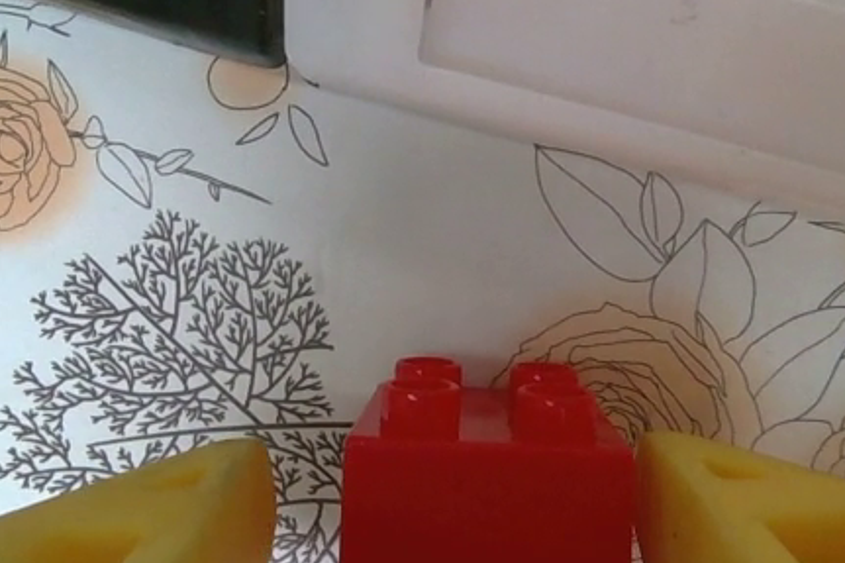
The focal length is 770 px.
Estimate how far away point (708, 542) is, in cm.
7.0
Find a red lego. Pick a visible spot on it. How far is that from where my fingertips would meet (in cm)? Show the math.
Where the fingertips would meet: at (454, 471), depth ≈ 9.3 cm
Red lego: at (489, 499), depth ≈ 8.2 cm
Forward = object depth - fingertip depth = 8.2 - 9.3 = -1.1 cm
Right of the fingertips ≈ 0.4 cm
Down from the fingertips ≈ -0.1 cm
Distance = sqrt(forward^2 + right^2 + down^2) = sqrt((-1.1)^2 + 0.4^2 + (-0.1)^2) = 1.2 cm
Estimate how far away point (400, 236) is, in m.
0.12
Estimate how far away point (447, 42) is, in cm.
8.2
